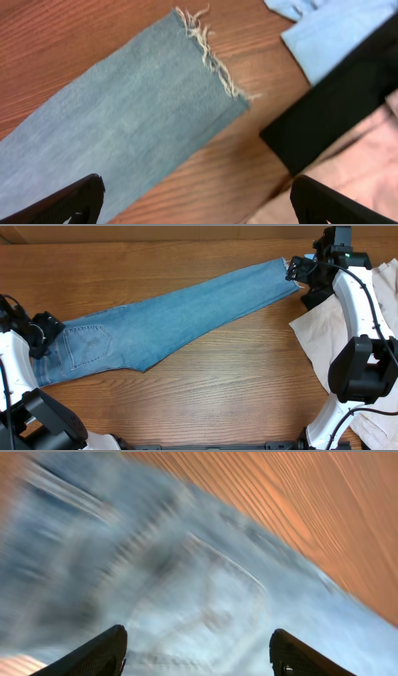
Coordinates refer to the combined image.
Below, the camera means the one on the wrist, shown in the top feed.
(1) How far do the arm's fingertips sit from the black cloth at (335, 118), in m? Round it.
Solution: around 0.17 m
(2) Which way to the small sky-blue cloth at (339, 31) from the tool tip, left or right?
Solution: right
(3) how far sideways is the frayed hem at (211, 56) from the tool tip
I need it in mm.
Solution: right: 16 mm
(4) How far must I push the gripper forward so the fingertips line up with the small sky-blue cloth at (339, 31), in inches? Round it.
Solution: around 5 in
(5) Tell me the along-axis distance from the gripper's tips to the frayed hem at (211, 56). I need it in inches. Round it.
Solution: around 7 in
